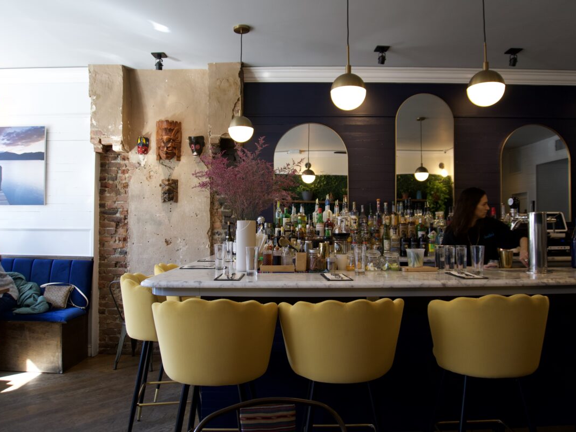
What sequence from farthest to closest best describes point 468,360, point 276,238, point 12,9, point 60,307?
1. point 60,307
2. point 12,9
3. point 276,238
4. point 468,360

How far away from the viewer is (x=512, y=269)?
271cm

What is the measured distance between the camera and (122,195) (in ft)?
15.4

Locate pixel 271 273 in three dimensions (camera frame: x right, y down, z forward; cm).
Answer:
(-11, 37, 249)

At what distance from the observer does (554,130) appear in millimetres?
4898

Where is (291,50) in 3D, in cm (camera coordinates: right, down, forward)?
(3, -180, 427)

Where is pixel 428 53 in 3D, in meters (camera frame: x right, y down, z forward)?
(1.56, -1.80, 4.35)

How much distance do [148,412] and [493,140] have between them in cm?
474

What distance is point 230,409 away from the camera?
1.08m

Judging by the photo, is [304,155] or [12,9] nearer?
[12,9]

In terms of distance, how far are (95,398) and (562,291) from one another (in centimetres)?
350

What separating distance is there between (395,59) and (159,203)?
10.6ft

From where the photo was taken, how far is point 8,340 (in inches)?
157

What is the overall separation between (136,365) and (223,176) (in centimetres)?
266

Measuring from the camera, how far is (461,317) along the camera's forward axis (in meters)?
1.83

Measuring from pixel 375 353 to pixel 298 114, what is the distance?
357 cm

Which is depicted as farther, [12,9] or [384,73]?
[384,73]

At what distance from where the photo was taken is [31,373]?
3893mm

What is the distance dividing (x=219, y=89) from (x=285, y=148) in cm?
103

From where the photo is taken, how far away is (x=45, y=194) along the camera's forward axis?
469cm

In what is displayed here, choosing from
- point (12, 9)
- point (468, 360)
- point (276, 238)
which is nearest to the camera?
point (468, 360)

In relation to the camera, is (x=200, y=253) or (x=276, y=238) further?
(x=200, y=253)

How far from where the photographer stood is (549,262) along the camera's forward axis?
162 inches
